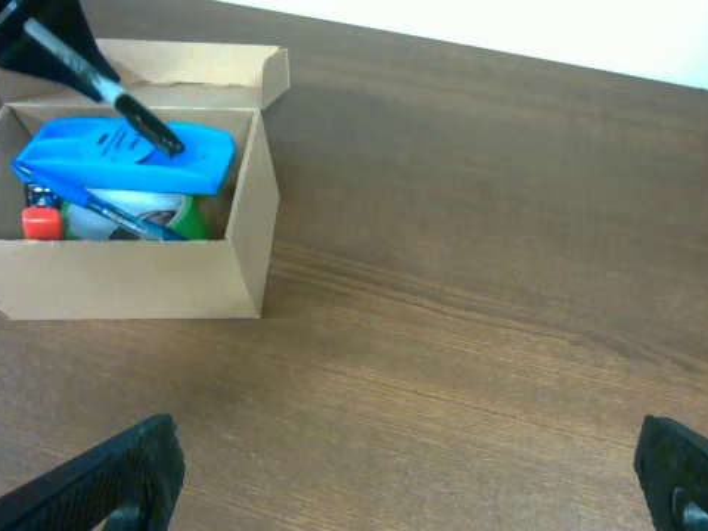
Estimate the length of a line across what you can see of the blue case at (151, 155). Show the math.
True size ≈ 14.4 cm
Endpoints: (26, 148), (231, 161)
Size in the image = sqrt((231 - 26)^2 + (161 - 148)^2) = 205 px
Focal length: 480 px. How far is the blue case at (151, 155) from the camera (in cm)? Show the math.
Depth = focal length * true size / size in the image = 480 * 14.4 / 205 = 33.7 cm
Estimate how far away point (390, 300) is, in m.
0.40
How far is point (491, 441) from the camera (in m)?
0.34
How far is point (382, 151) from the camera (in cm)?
50.8
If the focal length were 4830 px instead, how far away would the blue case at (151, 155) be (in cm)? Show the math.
Depth = focal length * true size / size in the image = 4830 * 14.4 / 205 = 339.3 cm
